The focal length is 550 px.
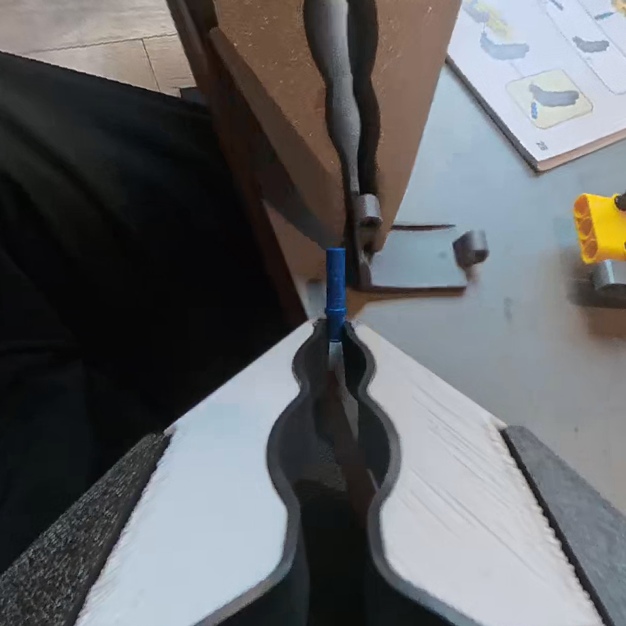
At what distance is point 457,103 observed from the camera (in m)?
0.205

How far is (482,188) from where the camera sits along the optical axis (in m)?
0.188

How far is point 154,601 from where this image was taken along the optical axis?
65 millimetres

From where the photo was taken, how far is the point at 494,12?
22.6 cm

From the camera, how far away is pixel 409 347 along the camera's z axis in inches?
6.21
